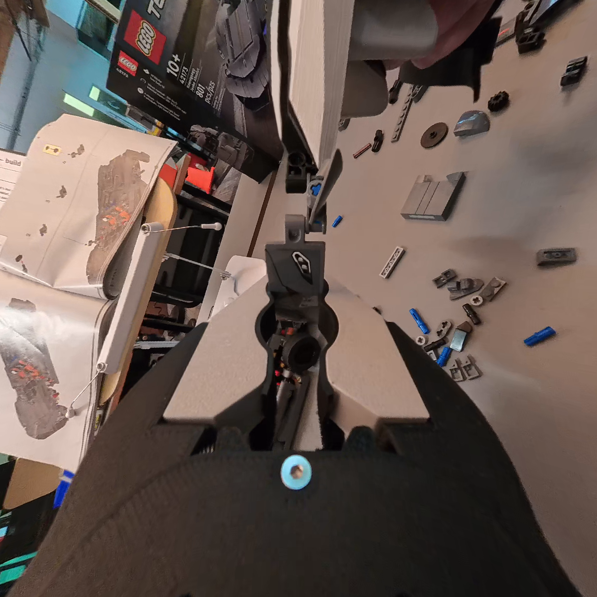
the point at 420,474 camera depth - 0.05 m
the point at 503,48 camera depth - 0.21 m
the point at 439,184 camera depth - 0.22 m
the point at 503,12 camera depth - 0.22 m
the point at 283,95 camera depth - 0.11 m
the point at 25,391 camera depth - 0.35 m
